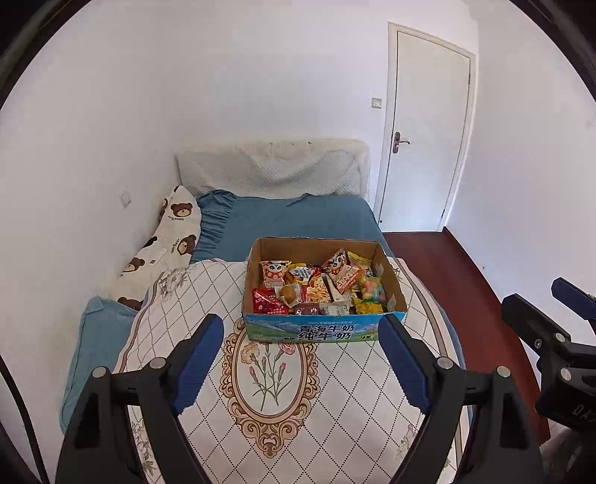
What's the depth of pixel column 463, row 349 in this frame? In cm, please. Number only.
117.9
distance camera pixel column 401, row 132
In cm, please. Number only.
158.2
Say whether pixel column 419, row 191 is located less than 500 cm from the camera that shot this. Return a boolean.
True
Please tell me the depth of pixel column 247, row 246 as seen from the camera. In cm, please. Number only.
132.3
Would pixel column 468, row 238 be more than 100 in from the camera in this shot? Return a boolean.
False
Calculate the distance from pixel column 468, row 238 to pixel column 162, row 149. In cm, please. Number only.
284.2
